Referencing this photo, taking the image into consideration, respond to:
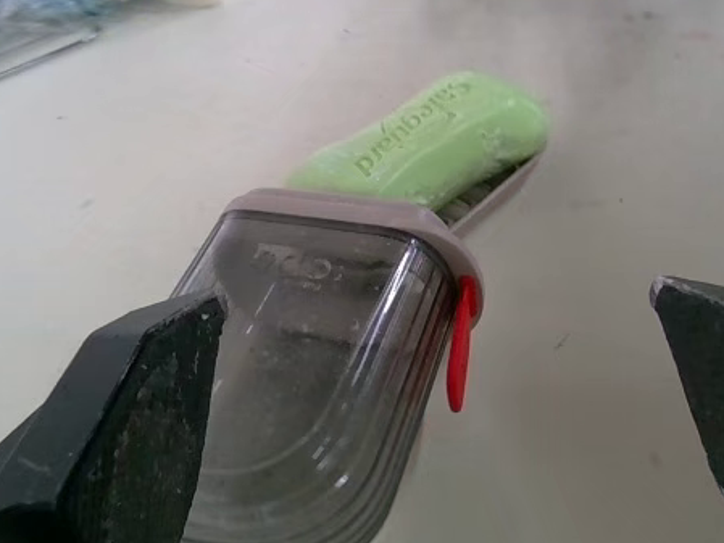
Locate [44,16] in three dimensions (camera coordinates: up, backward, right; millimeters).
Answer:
(155, -381, -193)

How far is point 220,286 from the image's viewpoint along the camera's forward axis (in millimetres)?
157

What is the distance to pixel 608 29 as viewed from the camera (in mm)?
271

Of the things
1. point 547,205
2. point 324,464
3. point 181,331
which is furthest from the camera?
point 547,205

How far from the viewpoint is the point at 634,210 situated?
0.192 m

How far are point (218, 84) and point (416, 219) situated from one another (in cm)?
19.1

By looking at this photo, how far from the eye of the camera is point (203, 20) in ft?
1.193

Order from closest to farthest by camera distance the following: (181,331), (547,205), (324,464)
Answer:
(181,331) < (324,464) < (547,205)

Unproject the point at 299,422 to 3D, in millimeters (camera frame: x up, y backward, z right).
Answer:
(-30, -128, -12)

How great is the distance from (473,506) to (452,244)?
0.057 metres

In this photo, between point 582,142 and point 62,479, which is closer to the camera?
point 62,479

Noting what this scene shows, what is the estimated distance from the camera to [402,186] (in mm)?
187

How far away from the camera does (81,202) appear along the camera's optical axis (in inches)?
10.00

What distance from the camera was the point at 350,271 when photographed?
146 mm

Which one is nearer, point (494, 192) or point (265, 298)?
point (265, 298)

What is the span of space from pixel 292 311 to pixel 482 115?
3.84 inches

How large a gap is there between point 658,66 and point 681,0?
0.062 m

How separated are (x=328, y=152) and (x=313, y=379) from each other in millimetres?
84

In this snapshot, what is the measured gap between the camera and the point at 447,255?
0.144 m

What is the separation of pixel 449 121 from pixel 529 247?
0.046m

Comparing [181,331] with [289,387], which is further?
[289,387]

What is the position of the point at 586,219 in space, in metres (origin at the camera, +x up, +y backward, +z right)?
(0.016, -0.193, 0.069)

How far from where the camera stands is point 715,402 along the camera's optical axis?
0.274ft
